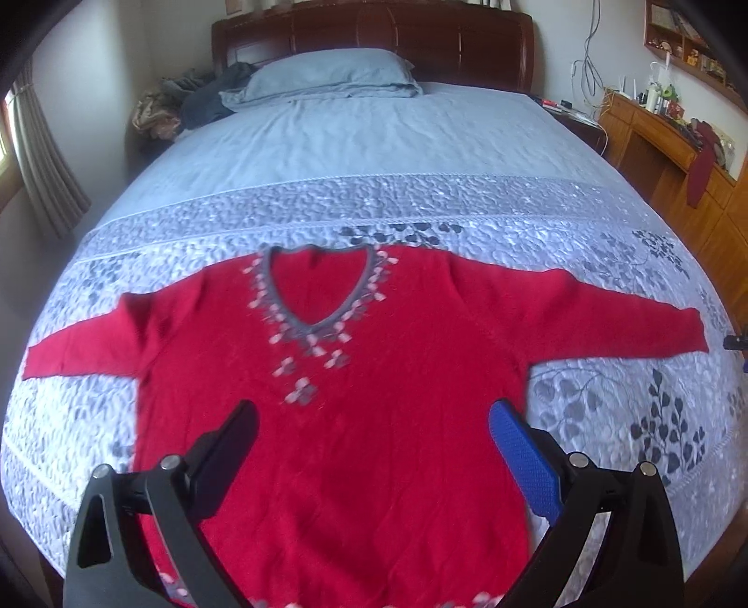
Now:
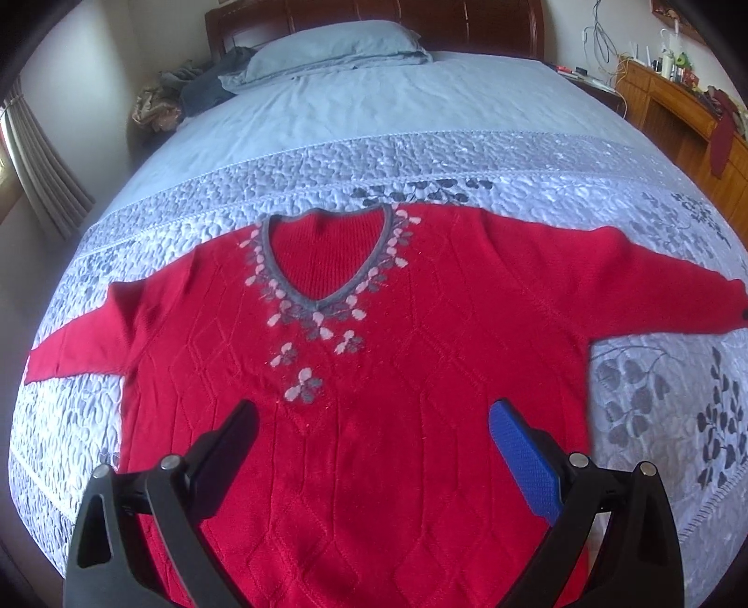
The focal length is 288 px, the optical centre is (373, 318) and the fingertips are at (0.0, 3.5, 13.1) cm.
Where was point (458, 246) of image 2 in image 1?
[427, 284]
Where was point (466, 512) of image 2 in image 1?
[425, 489]
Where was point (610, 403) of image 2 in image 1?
[545, 413]
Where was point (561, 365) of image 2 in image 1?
[503, 381]
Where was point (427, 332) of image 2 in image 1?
[398, 352]
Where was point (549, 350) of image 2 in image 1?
[494, 370]
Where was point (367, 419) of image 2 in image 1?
[351, 418]
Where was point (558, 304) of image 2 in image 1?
[505, 334]
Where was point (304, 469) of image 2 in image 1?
[302, 455]
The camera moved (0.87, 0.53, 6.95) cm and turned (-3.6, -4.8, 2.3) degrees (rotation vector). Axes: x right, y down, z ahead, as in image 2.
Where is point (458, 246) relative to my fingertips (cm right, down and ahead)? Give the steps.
In image 1: (427, 284)
Lens distortion: too large to triangulate
Depth by eye ~ 27.8 cm
Right of the camera ~ 8.7 cm
Down from the camera ~ -7.4 cm
From the fingertips = (right, down, depth) - fingertips = (8.7, -7.4, 27.8) - (0.0, 3.5, 13.1) = (8.7, -10.9, 14.7) cm
Between the fingers? no
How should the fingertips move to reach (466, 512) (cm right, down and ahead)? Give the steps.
In image 1: (425, 489)
Lens distortion: too large to triangulate
Depth by eye ~ 14.9 cm
Right of the camera ~ 6.1 cm
Down from the camera ~ 12.7 cm
From the fingertips = (right, down, depth) - fingertips = (6.1, 12.7, 14.9) - (0.0, 3.5, 13.1) = (6.1, 9.2, 1.8) cm
Between the fingers? no
